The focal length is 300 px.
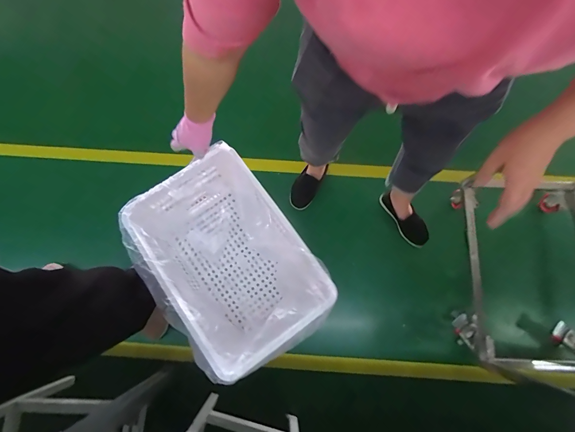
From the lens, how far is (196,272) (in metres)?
1.097

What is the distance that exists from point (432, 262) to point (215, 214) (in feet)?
2.711

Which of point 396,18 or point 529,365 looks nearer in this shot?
point 396,18

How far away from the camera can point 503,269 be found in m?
1.211

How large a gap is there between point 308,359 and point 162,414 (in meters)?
0.484

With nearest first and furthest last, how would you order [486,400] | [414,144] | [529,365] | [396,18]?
[396,18] < [414,144] < [529,365] < [486,400]

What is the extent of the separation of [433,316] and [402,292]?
0.422 feet

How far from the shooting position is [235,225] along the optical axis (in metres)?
1.136

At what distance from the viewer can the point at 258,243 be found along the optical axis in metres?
1.126

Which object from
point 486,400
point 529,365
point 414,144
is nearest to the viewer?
point 414,144

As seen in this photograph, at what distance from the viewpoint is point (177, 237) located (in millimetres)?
1107

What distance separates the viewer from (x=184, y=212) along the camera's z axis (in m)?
1.096

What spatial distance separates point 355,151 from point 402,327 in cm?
66.2

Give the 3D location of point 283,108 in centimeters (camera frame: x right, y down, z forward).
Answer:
(-1.3, -35.9, 102.1)

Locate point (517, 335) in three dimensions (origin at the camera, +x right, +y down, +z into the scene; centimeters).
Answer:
(84.6, 44.2, 111.9)

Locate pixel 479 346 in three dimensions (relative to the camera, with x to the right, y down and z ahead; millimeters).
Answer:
(608, 412, 962)

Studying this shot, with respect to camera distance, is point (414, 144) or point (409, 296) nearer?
point (414, 144)

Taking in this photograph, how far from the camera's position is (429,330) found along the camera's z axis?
3.578ft

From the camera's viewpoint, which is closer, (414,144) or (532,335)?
(414,144)

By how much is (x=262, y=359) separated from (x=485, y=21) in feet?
2.514

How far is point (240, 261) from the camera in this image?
111.5 cm

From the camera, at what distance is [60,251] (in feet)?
4.645

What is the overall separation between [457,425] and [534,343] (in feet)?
1.700
